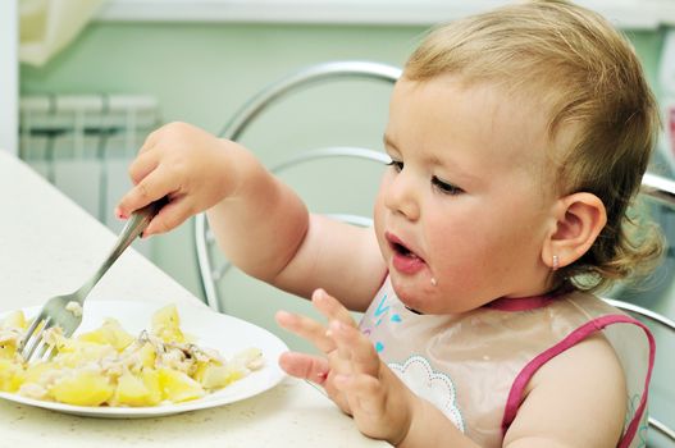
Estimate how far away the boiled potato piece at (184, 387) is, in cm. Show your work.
Edge pixels: (160, 387), (202, 387)
True span ≈ 1.9 cm
Span in the image = 202 - 160 = 42 px
Focal length ≈ 1390 px
Depth = focal length · true span / span in the image = 1390 · 1.9 / 42 = 62.9 cm
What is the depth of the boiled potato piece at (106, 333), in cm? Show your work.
Edge pixels: (79, 334), (134, 347)
True span ≈ 2.7 cm
Span in the image = √((134 - 79)² + (347 - 334)²) = 57 px
Depth = focal length · true span / span in the image = 1390 · 2.7 / 57 = 65.8 cm
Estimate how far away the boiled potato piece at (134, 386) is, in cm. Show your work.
Edge pixels: (114, 393), (161, 393)
True span ≈ 2.0 cm
Span in the image = 161 - 114 = 47 px
Depth = focal length · true span / span in the image = 1390 · 2.0 / 47 = 59.1 cm
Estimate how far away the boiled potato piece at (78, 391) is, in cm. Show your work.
Edge pixels: (49, 389), (113, 392)
True span ≈ 2.7 cm
Span in the image = √((113 - 49)² + (392 - 389)²) = 64 px
Depth = focal length · true span / span in the image = 1390 · 2.7 / 64 = 58.6 cm
